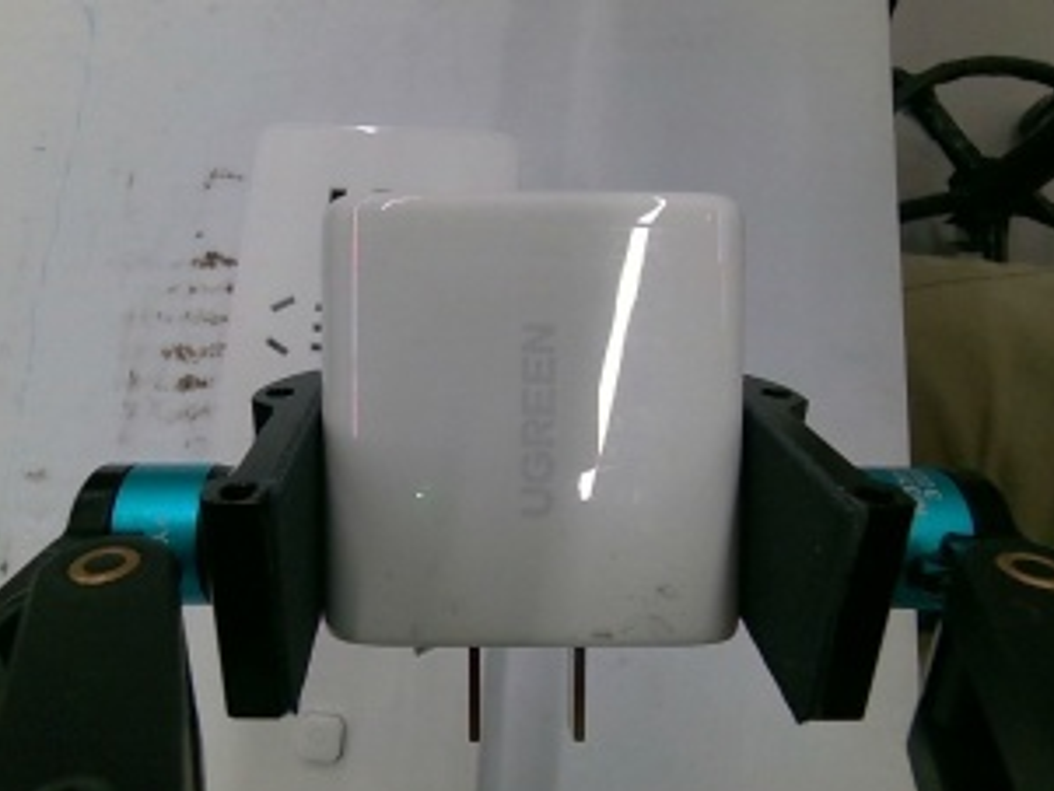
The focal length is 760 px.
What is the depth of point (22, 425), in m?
0.262
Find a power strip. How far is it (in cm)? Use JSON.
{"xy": [323, 775], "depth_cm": 20.5}
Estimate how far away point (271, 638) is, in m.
0.078
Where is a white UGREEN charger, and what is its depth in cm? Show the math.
Pixel: (530, 313)
Edges: (534, 194), (534, 645)
Apparent size = 645 - 194 = 451 px
Real size ≈ 5.3 cm
Distance = focal length * real size / apparent size = 760 * 5.3 / 451 = 8.9 cm
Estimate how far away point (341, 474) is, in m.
0.092
